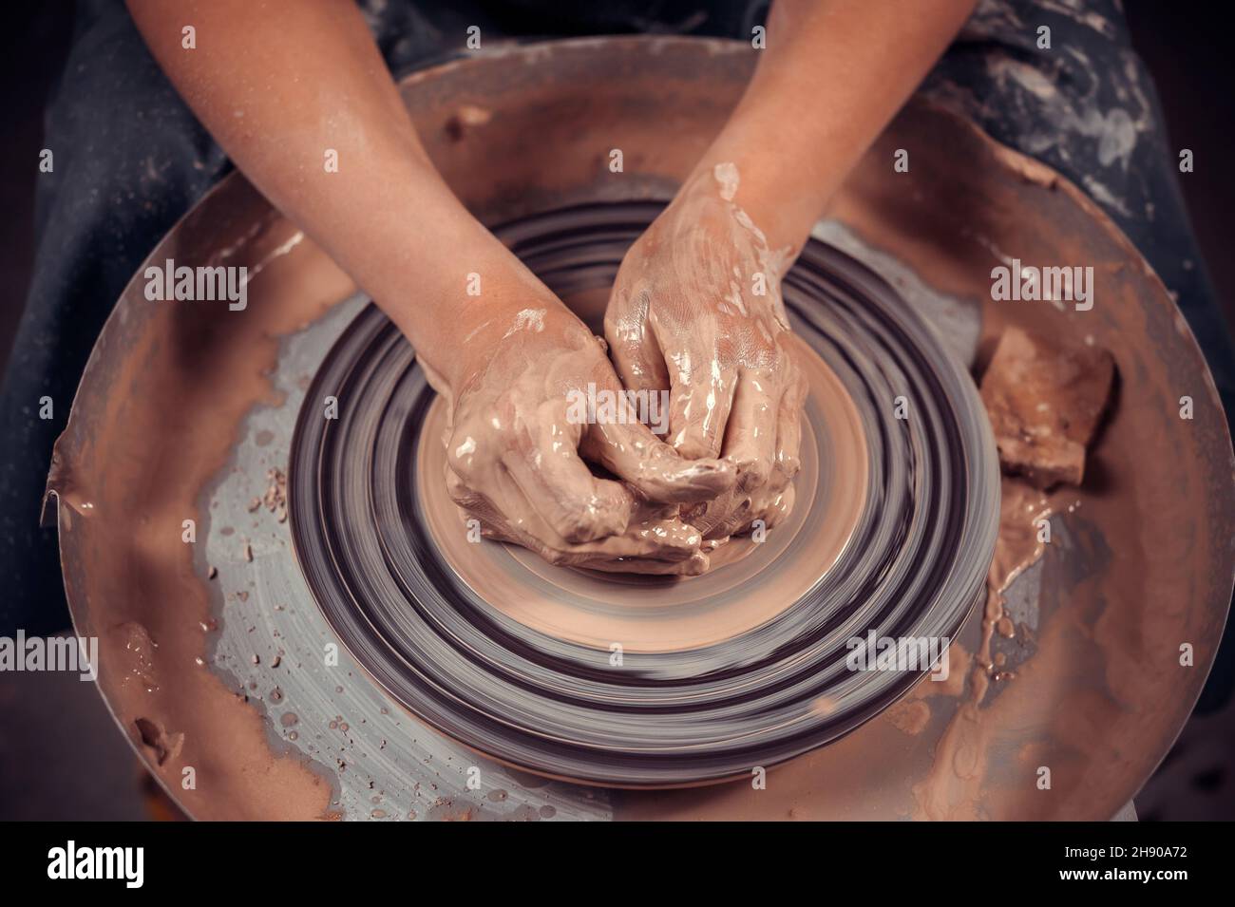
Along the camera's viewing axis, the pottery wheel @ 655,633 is 63.2cm out.
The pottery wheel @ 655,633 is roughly 31.0cm across.
